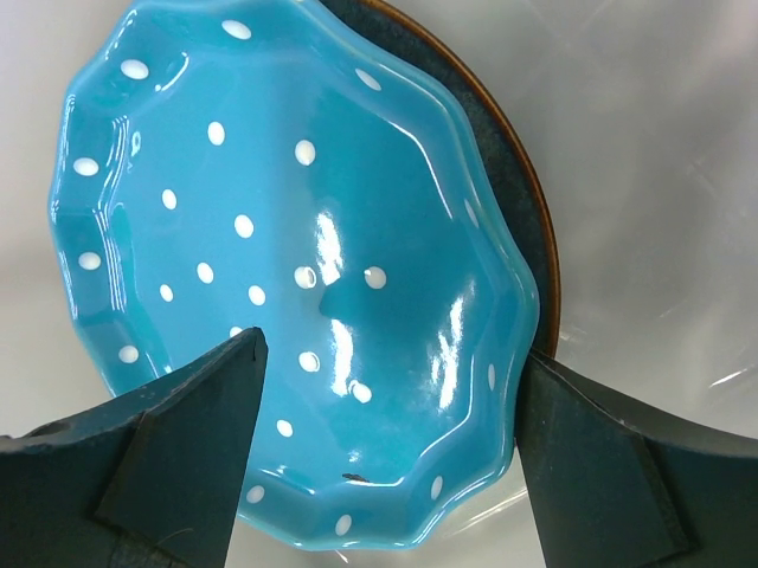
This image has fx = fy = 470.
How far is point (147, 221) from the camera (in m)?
0.19
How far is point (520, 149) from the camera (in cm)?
14.5
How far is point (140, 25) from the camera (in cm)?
14.5
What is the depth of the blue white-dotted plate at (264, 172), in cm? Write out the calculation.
Physical span ≈ 18.6 cm
Edge pixels: (92, 62), (510, 460)
Apparent span = √((510 - 92)² + (460 - 62)²) = 577 px
Distance = focal length · physical span / apparent span = 470 · 18.6 / 577 = 15.2 cm
